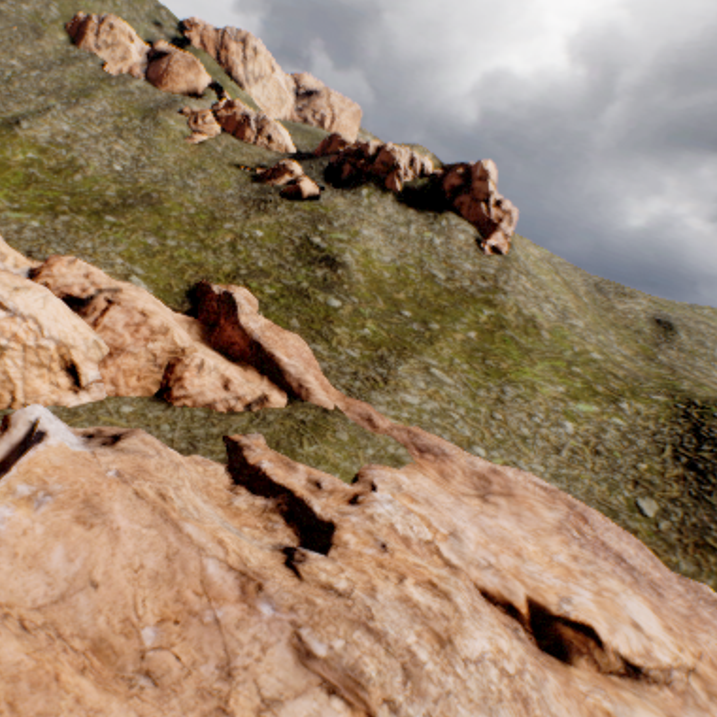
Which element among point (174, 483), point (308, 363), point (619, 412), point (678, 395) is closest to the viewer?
point (174, 483)

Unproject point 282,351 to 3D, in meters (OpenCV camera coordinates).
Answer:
(-5.31, -0.43, 40.05)

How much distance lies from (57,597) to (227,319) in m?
28.1

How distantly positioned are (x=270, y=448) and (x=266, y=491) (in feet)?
19.6

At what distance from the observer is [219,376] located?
36804 millimetres

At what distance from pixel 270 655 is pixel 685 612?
2160 centimetres

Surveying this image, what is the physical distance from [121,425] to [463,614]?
21.0 metres

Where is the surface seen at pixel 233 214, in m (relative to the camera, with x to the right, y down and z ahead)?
(-13.81, -15.54, 64.08)

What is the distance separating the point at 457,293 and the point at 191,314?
1059 inches

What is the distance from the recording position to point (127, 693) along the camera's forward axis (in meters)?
14.1

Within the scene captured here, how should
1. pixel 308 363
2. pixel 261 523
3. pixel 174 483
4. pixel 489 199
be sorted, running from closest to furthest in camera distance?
pixel 174 483 < pixel 261 523 < pixel 308 363 < pixel 489 199

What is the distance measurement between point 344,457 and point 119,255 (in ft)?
95.4

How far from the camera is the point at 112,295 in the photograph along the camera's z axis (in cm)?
3988

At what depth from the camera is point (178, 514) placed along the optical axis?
798 inches

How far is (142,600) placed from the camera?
17.3m

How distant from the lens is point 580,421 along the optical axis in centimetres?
4583

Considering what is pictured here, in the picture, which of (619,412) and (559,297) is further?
(559,297)

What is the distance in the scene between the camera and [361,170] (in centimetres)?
7470

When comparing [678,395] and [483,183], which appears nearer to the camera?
[678,395]

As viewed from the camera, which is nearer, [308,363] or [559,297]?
[308,363]

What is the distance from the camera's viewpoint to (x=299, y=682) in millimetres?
15975

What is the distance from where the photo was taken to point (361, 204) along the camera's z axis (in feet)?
232

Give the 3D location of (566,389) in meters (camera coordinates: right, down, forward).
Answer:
(15.73, 2.47, 49.75)
